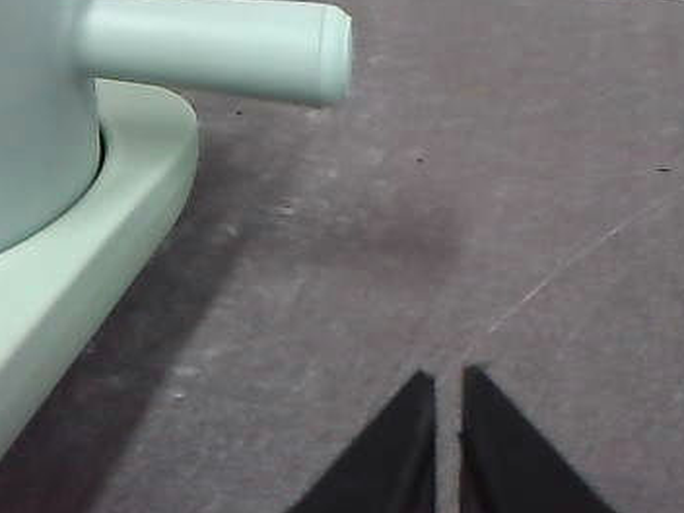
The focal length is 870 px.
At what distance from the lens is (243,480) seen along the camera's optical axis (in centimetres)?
27.9

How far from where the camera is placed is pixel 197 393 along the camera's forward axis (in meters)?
0.31

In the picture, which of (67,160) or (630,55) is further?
(630,55)

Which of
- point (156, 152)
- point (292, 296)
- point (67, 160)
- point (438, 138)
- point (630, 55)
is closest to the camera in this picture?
point (67, 160)

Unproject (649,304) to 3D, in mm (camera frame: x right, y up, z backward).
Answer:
(127, -20, -354)

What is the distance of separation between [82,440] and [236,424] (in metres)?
0.05

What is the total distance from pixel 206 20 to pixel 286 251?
0.433 ft

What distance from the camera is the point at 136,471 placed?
0.927 feet

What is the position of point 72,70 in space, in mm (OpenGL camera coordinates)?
(-81, 57, -274)

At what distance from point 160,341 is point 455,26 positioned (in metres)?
0.36

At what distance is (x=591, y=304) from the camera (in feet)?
1.16

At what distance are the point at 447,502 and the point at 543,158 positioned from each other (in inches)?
9.05

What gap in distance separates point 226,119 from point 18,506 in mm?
250

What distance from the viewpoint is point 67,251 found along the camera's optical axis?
276 mm

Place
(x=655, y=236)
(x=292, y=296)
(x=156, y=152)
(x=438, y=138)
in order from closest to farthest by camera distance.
(x=156, y=152) → (x=292, y=296) → (x=655, y=236) → (x=438, y=138)

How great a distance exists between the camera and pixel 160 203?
0.32 m

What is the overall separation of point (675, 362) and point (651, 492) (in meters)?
0.07

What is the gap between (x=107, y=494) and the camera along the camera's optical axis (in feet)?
0.90

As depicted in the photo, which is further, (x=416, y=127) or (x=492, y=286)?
(x=416, y=127)

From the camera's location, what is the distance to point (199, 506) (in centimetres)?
27.2

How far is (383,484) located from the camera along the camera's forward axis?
9.1 cm

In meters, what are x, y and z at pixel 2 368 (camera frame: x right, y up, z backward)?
(-0.085, -0.028, -0.239)

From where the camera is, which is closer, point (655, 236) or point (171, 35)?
point (171, 35)
